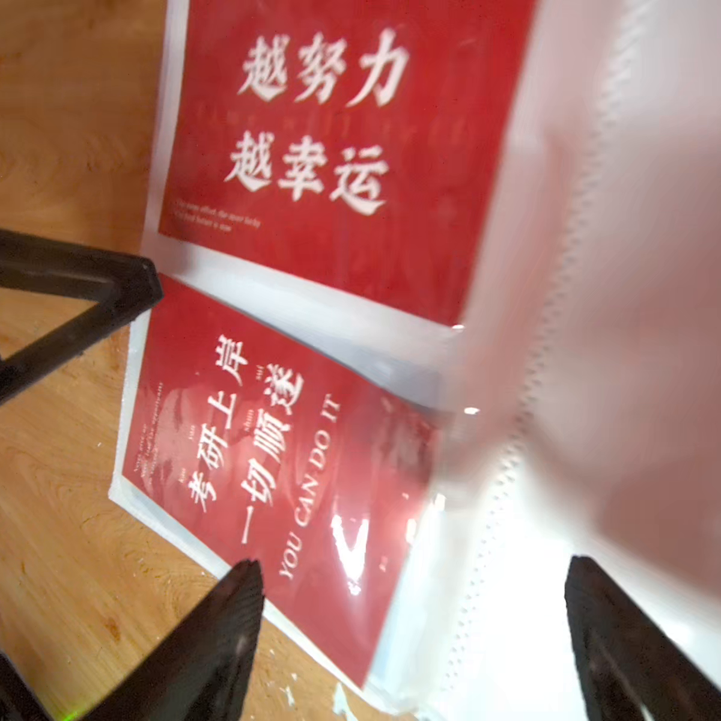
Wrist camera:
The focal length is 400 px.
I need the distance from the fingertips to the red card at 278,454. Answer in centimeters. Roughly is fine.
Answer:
8 cm
